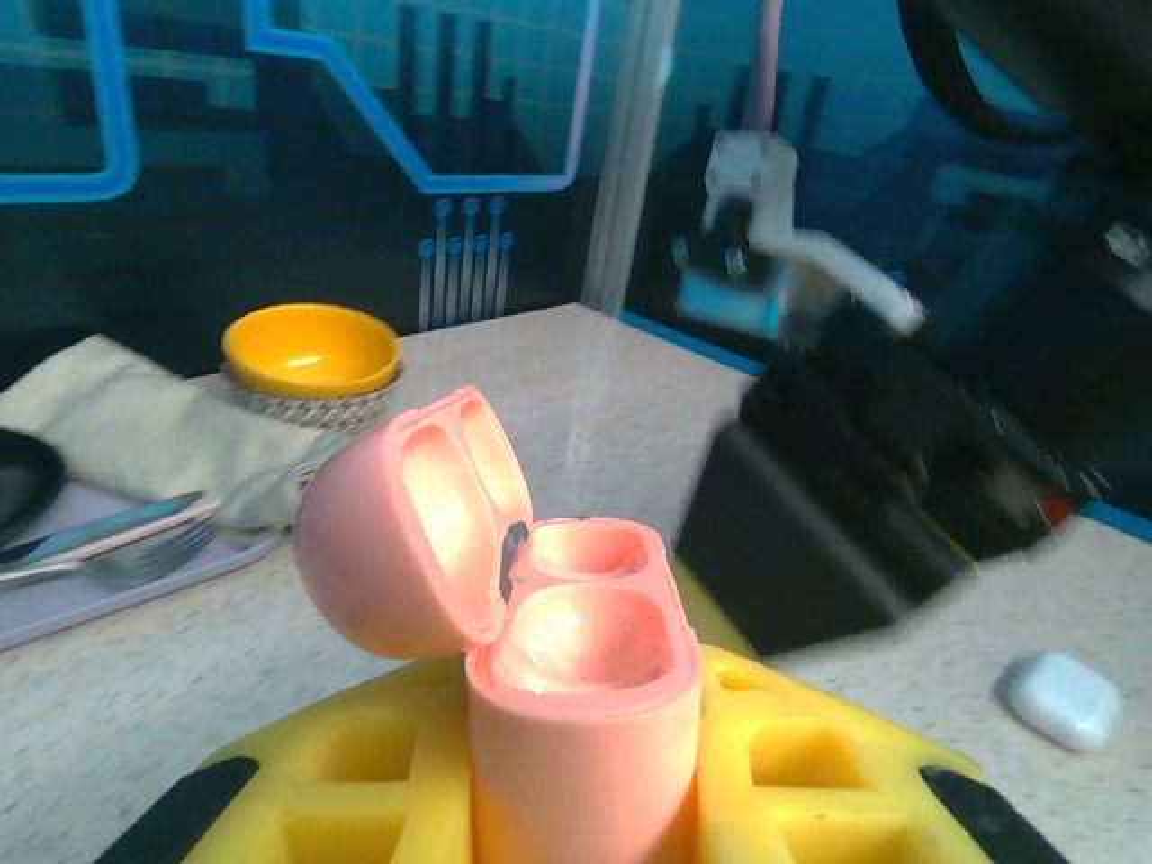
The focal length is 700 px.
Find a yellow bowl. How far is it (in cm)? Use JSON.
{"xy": [294, 350], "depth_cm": 50.7}
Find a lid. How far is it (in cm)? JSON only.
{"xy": [458, 495], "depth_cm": 7.6}
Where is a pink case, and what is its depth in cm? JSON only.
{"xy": [582, 656], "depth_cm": 6.8}
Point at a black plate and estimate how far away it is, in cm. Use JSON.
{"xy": [29, 463], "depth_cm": 40.5}
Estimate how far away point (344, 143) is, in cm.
59.6
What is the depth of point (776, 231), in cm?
19.7
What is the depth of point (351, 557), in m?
0.053
